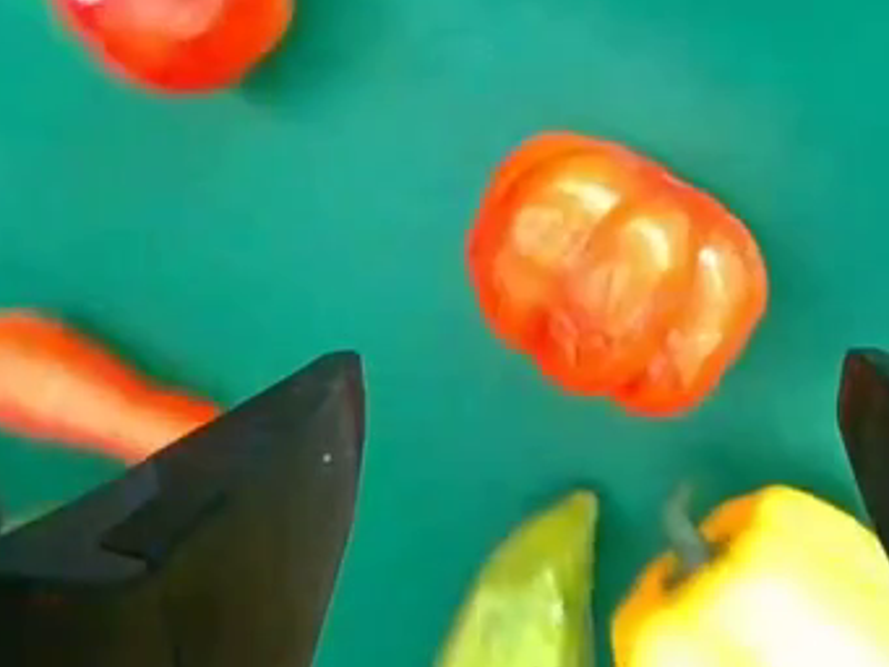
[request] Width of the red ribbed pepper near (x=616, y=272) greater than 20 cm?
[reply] nope
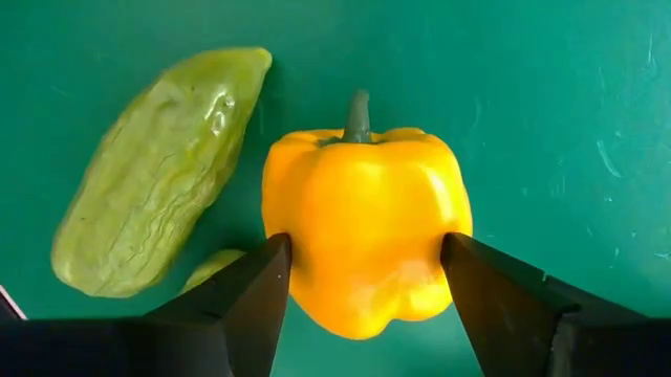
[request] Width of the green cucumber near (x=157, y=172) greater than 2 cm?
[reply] yep
